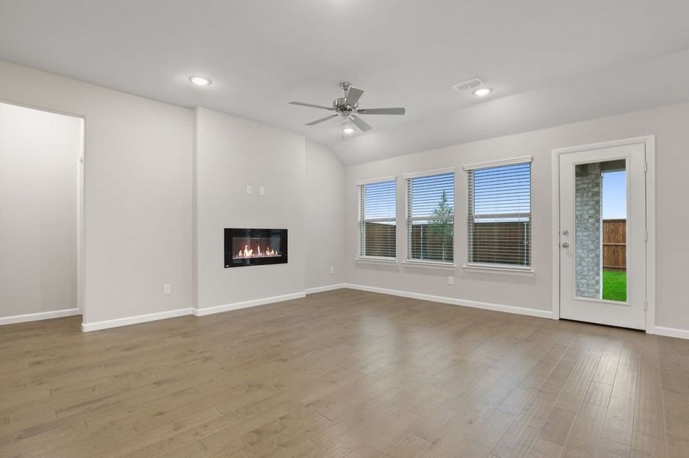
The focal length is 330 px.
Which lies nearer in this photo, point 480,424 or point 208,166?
point 480,424

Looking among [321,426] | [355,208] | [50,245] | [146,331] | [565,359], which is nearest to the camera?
[321,426]

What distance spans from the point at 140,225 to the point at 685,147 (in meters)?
6.44

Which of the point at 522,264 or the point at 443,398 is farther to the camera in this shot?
the point at 522,264

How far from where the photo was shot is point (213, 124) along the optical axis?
4.81 m

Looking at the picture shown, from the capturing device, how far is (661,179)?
3.74m

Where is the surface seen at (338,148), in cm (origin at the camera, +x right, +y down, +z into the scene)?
(-11, -160, 659)

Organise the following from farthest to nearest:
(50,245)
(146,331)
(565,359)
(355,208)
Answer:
(355,208), (50,245), (146,331), (565,359)

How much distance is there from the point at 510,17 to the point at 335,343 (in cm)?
332

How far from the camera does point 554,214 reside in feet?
14.5

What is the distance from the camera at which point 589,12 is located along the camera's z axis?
2562 mm

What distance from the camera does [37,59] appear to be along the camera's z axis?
3348 mm

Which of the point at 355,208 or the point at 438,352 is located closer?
the point at 438,352

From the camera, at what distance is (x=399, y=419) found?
6.68 ft

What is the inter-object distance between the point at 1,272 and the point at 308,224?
14.0 ft

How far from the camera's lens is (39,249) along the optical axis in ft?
14.7

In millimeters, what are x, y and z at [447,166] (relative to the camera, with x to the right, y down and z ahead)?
(1706, -1046, 5512)

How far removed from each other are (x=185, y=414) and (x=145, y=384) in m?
0.66

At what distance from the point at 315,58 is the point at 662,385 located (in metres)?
3.99

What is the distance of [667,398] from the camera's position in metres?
2.28

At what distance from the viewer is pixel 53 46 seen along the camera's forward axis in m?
3.11

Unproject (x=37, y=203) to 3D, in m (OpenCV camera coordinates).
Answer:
(-4.12, -0.34, 4.46)

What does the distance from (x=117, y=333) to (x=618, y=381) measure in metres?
4.88
